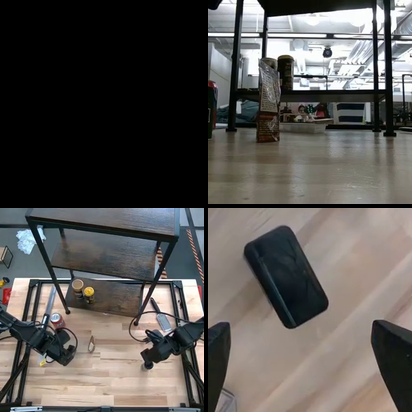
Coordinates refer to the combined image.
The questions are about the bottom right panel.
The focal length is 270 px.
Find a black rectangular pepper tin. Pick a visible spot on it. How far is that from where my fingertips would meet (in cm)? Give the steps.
Where the fingertips would meet: pixel (297, 334), depth ≈ 11.0 cm
Black rectangular pepper tin: pixel (287, 276), depth ≈ 15.9 cm
Ahead = object depth - fingertip depth = 15.9 - 11.0 = 4.9 cm
Right of the fingertips ≈ -0.2 cm
Down from the fingertips ≈ -2.5 cm
Total distance = sqrt(ahead^2 + right^2 + down^2) = sqrt(4.9^2 + (-0.2)^2 + (-2.5)^2) = 5.5 cm
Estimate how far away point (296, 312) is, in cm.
16.1
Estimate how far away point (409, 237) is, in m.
0.251
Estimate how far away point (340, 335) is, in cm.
25.3
